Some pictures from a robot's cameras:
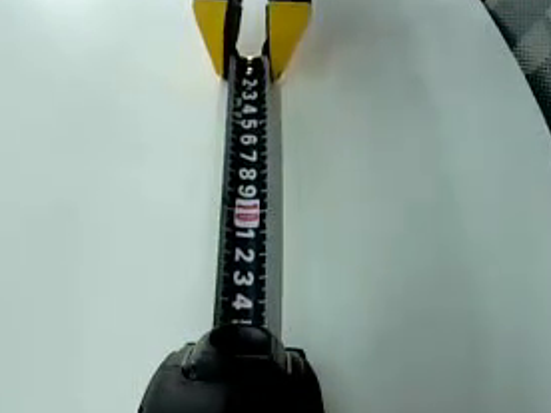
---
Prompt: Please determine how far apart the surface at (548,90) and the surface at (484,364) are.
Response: 23.6 cm.

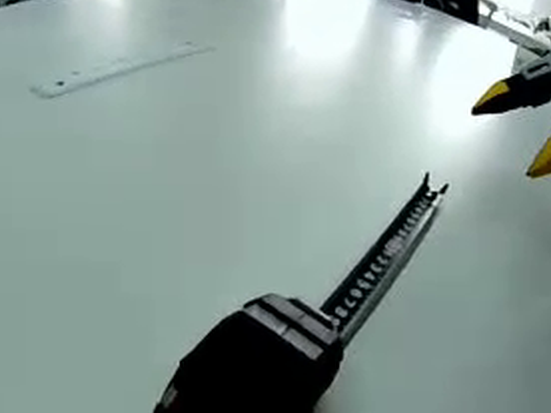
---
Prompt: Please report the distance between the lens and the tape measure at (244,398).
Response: 12.4 cm.

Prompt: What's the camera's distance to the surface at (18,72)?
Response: 48.8 cm.

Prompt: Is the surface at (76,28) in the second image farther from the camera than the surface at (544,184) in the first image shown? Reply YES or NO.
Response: YES.

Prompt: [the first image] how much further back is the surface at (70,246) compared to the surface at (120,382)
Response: 3.2 cm.

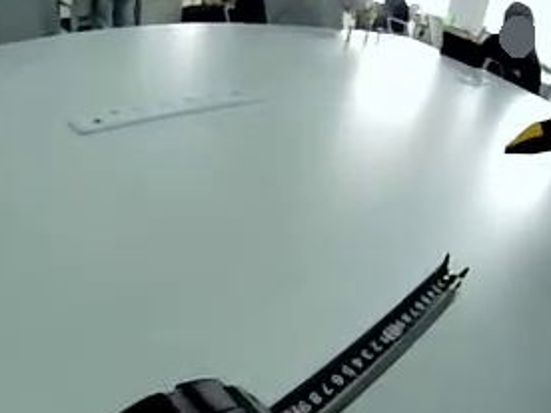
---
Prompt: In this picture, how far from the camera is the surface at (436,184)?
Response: 53.2 cm.

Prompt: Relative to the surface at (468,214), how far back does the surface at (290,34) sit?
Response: 81.8 cm.

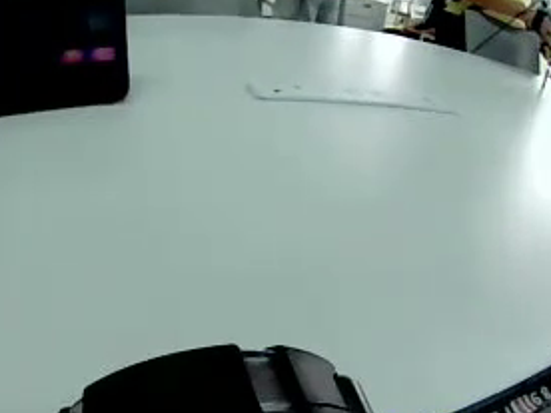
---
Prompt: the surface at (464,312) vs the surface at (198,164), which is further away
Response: The surface at (198,164).

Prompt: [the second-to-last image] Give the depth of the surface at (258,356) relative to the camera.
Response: 25.6 cm.

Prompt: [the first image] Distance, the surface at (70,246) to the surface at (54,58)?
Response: 16.4 cm.

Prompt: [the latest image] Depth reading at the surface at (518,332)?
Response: 22.4 cm.

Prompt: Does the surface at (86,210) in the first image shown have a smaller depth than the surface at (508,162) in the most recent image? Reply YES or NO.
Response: YES.

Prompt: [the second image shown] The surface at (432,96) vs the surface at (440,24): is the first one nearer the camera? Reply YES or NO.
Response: YES.

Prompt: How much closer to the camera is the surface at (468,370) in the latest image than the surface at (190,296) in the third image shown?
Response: 9.1 cm.

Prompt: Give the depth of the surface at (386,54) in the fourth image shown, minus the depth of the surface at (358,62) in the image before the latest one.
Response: -24.2 cm.

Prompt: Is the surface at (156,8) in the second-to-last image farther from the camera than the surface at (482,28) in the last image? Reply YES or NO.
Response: YES.

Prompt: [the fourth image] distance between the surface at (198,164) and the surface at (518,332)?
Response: 26.1 cm.

